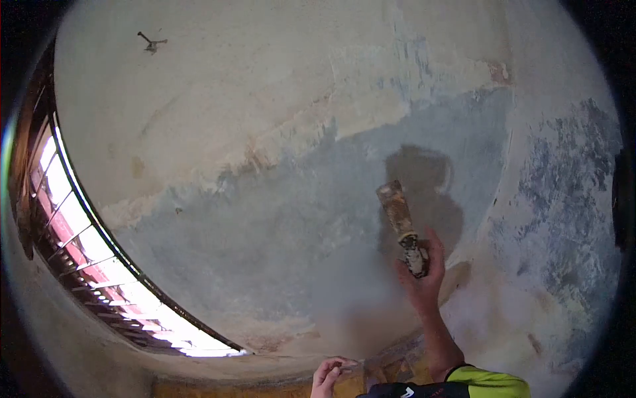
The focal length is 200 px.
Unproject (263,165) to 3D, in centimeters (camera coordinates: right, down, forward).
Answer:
(-7.4, -4.7, 26.6)

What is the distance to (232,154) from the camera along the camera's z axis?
0.247 meters

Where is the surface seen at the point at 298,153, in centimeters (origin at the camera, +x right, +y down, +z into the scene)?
(-2.7, -6.3, 27.0)

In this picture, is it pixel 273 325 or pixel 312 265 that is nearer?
pixel 312 265

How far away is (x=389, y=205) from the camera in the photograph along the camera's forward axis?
286 mm

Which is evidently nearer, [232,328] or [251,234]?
[251,234]

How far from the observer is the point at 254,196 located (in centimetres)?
28.8

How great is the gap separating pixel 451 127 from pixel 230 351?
113.0cm

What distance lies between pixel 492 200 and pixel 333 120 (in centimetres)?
58.2

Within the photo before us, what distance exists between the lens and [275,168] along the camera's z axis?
273 millimetres

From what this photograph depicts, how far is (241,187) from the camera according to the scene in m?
0.275

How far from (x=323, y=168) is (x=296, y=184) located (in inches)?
1.80

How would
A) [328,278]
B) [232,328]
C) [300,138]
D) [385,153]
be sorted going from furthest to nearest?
[232,328] → [328,278] → [385,153] → [300,138]

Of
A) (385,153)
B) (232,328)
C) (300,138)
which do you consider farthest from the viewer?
(232,328)

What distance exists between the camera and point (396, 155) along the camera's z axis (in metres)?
0.308

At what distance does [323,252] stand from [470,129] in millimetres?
397

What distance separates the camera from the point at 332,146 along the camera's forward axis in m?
0.276

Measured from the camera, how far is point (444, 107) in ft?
0.905

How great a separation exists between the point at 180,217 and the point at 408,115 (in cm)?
39.3

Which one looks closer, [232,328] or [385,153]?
[385,153]

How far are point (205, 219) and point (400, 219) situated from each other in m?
0.299

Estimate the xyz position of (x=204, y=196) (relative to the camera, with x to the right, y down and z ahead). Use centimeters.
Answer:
(-16.7, -0.5, 26.5)

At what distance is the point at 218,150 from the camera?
23.8 cm
